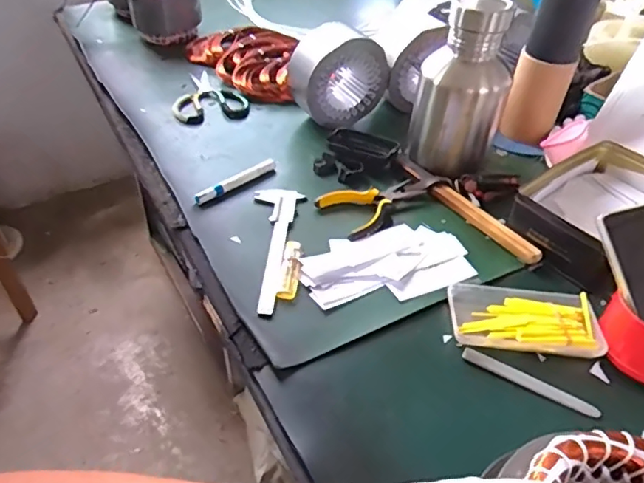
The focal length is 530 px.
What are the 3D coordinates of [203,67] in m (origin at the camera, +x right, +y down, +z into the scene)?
(-0.238, -0.350, 1.052)

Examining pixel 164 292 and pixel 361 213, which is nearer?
pixel 361 213

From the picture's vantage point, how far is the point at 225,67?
1.032 metres

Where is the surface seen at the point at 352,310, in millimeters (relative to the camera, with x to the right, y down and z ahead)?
(34, 77, 602)

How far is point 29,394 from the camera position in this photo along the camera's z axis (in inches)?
52.63

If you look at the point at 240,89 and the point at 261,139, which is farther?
the point at 240,89

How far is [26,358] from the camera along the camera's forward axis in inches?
55.46

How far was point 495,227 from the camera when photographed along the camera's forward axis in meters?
0.714

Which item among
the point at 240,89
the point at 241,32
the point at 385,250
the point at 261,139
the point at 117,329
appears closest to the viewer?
the point at 385,250

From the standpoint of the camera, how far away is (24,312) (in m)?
1.463

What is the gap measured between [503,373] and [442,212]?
0.817 ft

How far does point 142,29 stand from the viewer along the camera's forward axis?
1.098 metres

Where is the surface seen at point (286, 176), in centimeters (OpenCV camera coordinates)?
(-5.3, -9.7, 80.0)

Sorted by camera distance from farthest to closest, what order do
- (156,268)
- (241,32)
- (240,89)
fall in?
(156,268), (241,32), (240,89)

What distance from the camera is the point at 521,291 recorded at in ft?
2.066

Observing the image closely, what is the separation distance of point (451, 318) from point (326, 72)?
43.4 centimetres

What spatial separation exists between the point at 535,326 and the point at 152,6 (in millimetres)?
944

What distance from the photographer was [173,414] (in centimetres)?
135.8

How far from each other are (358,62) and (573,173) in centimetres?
35.8

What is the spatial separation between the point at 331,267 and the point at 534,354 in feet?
0.777

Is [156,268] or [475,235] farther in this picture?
[156,268]

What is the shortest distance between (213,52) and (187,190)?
1.559ft

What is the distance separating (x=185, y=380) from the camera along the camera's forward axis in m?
1.396
